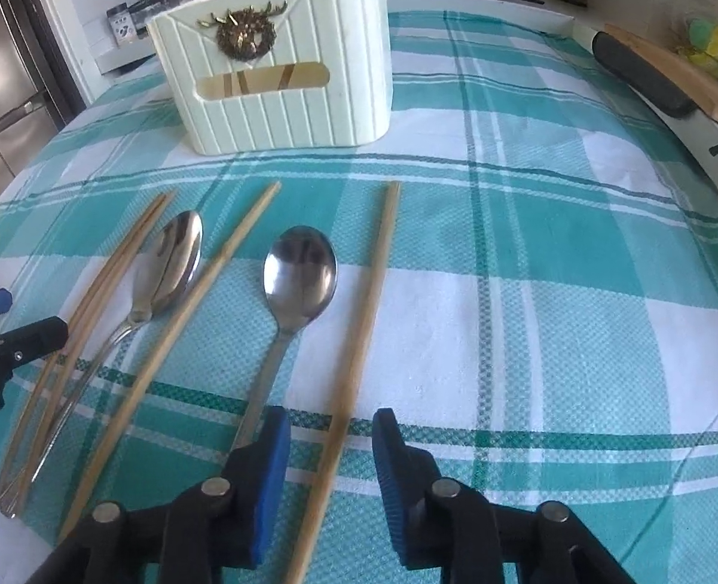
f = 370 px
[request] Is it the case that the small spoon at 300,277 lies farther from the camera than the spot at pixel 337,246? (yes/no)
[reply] no
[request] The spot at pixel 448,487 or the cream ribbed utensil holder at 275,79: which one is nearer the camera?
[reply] spot at pixel 448,487
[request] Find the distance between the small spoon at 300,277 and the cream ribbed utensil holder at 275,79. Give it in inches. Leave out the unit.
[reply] 5.7
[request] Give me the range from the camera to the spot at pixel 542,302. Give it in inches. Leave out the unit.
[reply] 6.3
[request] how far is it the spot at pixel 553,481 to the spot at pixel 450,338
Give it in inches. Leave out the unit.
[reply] 2.9
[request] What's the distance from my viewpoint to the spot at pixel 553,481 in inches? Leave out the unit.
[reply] 4.4
